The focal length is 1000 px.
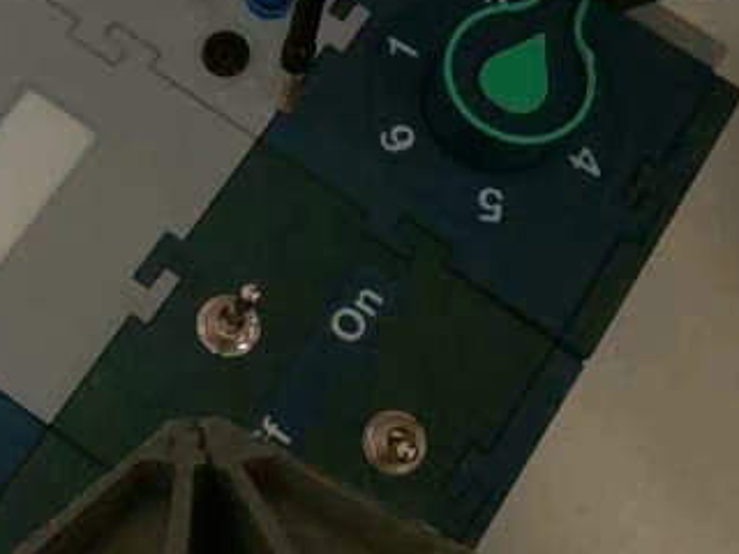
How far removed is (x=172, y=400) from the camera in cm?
26.2

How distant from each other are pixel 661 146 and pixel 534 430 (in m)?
0.094

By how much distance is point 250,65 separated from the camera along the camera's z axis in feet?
0.952

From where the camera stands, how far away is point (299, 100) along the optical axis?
29.2cm

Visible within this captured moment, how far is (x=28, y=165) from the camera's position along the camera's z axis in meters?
0.267

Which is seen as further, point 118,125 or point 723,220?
point 723,220

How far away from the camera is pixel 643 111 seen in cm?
31.8

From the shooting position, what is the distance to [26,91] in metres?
0.271

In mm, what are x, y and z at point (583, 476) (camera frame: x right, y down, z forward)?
(72, 71, 378)

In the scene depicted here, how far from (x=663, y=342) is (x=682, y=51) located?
11.7cm

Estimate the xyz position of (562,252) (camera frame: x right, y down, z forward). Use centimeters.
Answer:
(5.2, -0.7, 30.0)

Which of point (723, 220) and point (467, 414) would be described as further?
point (723, 220)

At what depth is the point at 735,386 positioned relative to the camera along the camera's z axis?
401 millimetres

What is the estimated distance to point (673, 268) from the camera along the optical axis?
407 millimetres

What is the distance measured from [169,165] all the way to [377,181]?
0.059 meters

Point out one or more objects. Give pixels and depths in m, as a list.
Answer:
- knob (525, 77): 0.287 m

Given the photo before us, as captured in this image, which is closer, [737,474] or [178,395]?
[178,395]

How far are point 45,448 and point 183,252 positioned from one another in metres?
0.065
